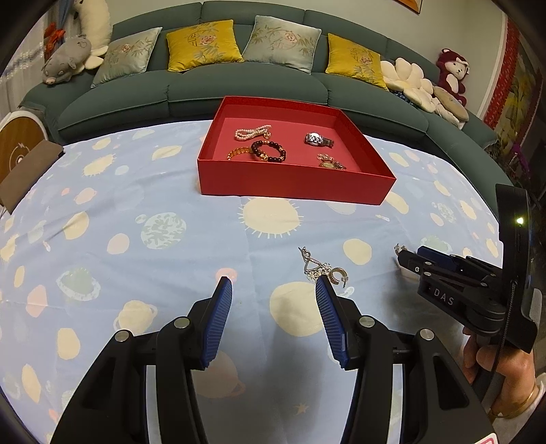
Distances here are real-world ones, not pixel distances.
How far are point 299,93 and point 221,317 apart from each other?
92.9cm

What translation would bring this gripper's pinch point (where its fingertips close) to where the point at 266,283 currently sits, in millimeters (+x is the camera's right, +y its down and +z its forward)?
(-7, 12, 50)

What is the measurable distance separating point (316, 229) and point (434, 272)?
131 millimetres

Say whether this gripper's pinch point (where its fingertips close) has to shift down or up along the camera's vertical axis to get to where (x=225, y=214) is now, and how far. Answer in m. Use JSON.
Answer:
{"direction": "up", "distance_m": 0.051}

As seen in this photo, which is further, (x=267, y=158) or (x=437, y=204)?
(x=437, y=204)

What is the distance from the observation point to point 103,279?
152 mm

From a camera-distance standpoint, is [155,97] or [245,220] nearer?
[245,220]

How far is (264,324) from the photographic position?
15.7 centimetres

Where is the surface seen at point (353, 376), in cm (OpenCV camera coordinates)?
(6.4, 12.0, 13.3)

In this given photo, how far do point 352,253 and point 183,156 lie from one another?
266mm

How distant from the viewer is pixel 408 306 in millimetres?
178

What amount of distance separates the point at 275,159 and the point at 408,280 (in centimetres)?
23.1

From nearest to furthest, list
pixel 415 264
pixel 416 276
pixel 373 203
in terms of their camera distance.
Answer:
pixel 415 264 < pixel 416 276 < pixel 373 203

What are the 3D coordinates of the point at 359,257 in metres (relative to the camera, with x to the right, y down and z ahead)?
(0.090, 0.029, 0.211)

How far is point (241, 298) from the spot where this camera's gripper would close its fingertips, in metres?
0.052

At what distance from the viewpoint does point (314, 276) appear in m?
0.191

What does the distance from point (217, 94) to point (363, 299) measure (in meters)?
0.871

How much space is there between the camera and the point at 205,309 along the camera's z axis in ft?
0.289

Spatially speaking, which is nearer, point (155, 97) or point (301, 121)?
point (301, 121)

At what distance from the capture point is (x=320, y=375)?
134mm

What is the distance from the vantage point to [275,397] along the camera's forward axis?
121 millimetres

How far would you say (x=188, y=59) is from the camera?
0.783 metres

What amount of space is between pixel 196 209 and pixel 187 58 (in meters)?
1.118

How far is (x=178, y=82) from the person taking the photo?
0.678m

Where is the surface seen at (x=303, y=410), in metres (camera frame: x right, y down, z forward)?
(0.022, 0.135, 0.115)

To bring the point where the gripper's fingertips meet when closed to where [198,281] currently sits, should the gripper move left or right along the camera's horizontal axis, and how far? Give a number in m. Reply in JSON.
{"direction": "left", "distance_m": 0.066}

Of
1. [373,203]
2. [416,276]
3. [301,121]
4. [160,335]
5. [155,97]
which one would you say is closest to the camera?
[160,335]
